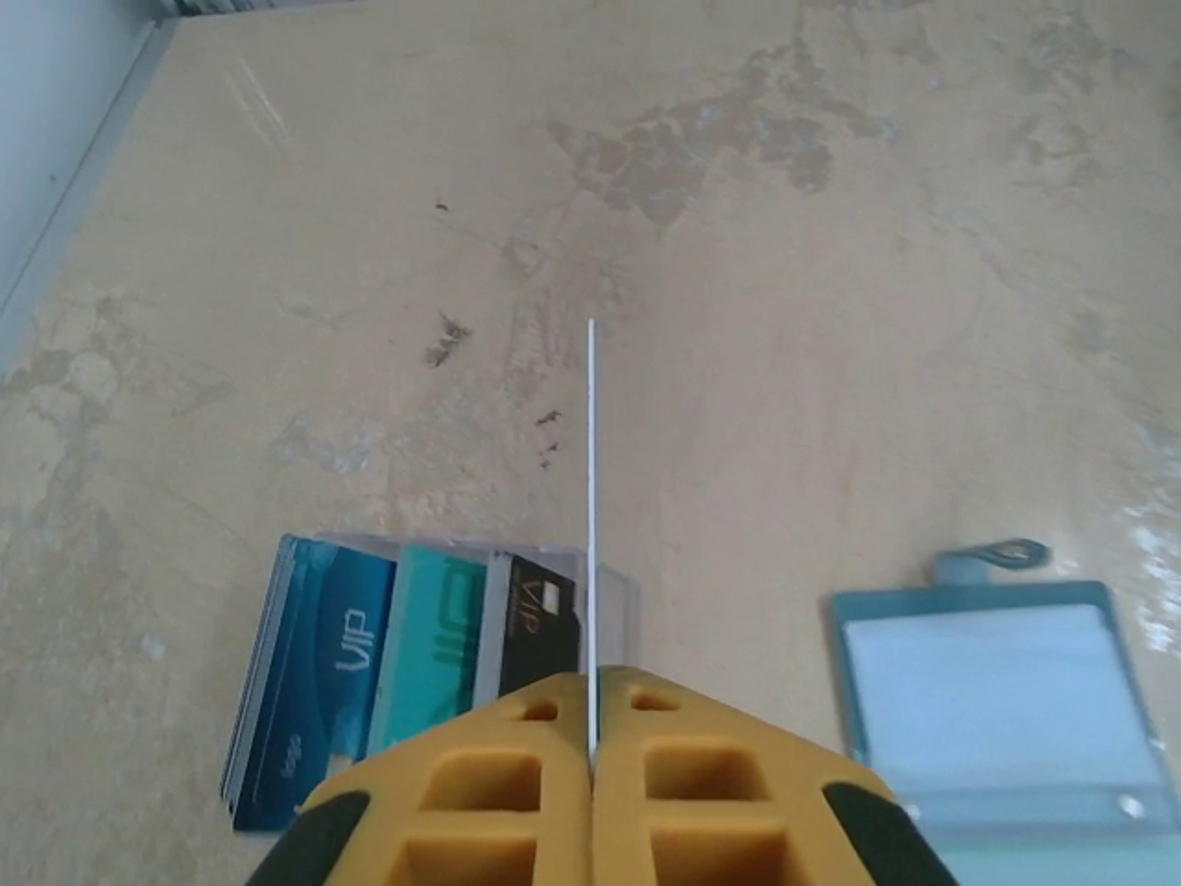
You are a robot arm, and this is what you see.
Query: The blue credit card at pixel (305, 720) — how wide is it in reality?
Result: 37 mm
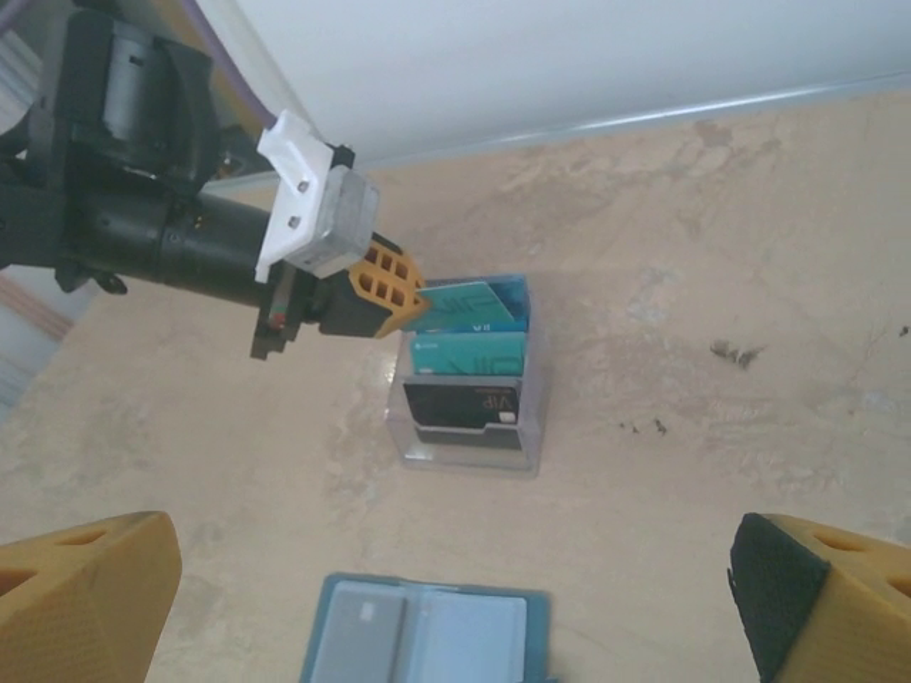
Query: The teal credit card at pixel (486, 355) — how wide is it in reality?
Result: 29 mm
